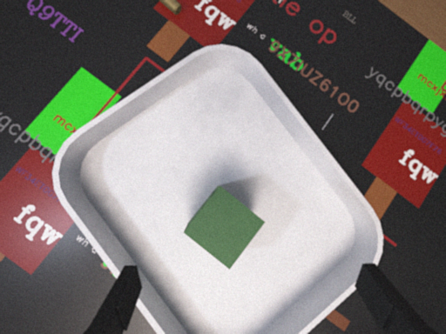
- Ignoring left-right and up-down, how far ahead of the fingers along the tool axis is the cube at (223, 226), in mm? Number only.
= 94
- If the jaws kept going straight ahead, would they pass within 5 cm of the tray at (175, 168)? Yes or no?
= No
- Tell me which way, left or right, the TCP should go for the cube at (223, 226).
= left
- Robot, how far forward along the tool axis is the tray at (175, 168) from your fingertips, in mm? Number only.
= 166
